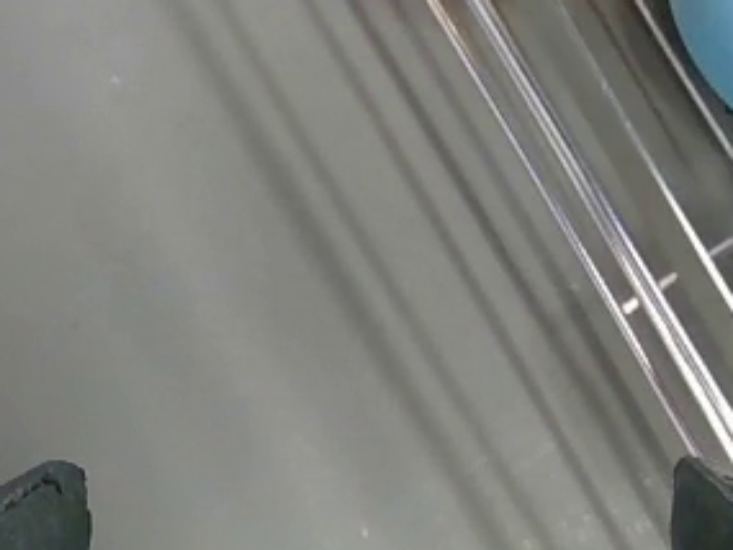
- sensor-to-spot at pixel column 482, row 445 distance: 30 cm
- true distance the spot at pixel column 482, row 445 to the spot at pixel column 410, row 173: 9 cm
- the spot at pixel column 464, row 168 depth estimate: 31 cm
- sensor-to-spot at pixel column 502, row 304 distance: 31 cm
